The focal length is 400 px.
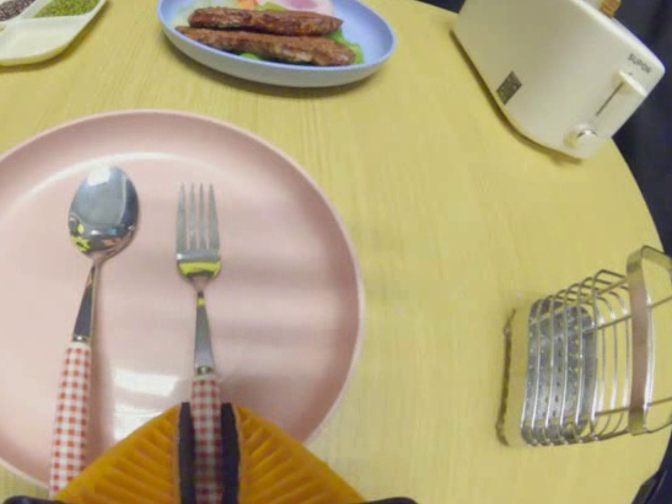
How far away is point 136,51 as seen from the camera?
24.2cm

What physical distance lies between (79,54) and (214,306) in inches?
10.02

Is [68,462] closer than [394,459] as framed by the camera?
Yes

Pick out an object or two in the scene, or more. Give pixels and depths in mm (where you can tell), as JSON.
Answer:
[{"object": "pink plate", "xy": [5, 305], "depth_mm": 127}, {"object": "divided tray", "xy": [17, 23], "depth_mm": 197}, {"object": "toaster", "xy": [549, 66]}, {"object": "spoon", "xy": [92, 280], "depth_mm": 147}, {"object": "fork", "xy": [199, 280], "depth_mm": 167}, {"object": "wire cutlery holder", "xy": [600, 358]}]

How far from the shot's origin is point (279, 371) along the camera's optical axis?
160mm

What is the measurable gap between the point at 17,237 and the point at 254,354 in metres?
0.129

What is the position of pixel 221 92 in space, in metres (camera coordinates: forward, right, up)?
(0.244, -0.073, 0.126)

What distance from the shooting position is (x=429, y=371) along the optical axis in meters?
0.195

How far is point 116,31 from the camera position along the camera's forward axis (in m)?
0.248

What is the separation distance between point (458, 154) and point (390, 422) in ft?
0.735

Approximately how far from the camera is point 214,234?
0.180 meters

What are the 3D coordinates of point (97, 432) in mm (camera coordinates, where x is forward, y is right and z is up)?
(122, -89, -86)

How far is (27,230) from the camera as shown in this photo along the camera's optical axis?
0.145 metres

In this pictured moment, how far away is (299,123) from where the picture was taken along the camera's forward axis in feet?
0.826

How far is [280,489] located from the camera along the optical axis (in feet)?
0.277

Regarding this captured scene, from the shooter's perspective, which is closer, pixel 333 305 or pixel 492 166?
pixel 333 305

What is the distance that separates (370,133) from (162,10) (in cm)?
19.8

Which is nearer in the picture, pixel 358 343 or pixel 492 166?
pixel 358 343
